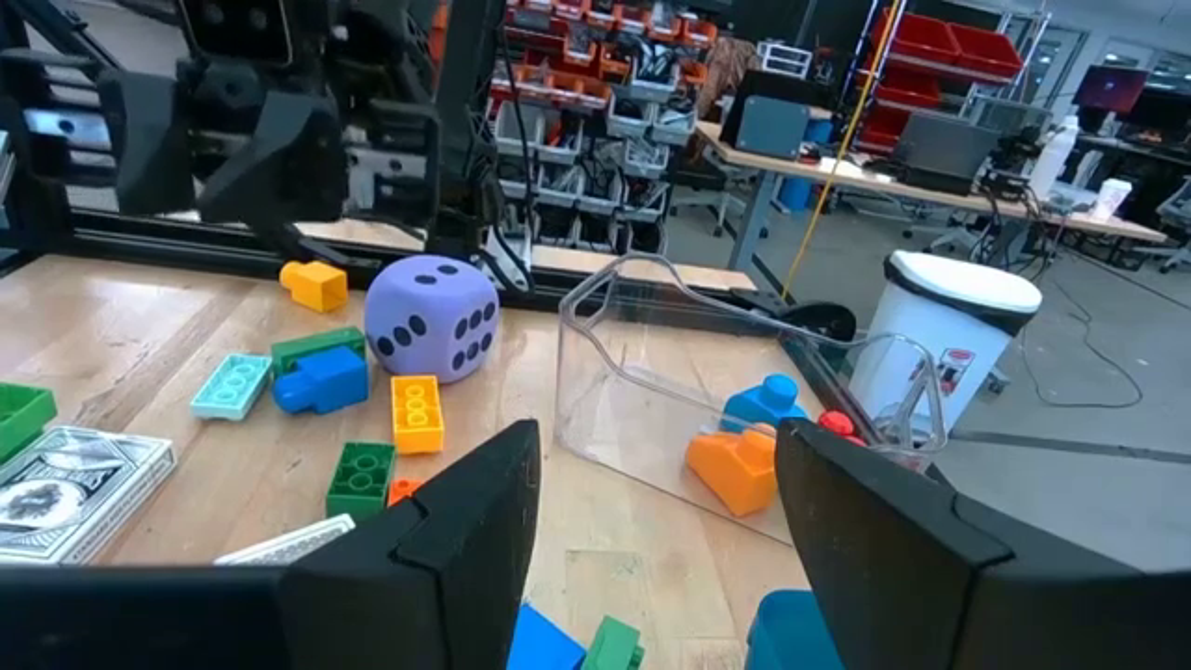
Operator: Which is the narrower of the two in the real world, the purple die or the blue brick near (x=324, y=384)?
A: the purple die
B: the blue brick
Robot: B
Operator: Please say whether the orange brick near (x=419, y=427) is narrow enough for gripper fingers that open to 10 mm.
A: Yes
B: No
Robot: B
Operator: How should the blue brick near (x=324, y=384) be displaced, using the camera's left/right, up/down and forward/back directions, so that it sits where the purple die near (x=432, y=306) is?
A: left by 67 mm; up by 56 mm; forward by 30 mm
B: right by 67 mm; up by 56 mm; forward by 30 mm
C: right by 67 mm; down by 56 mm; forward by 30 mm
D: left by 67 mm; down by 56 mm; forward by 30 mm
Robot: B
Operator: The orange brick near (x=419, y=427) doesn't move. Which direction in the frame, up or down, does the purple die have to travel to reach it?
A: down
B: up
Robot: A
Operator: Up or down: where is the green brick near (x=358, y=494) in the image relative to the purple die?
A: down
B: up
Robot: A
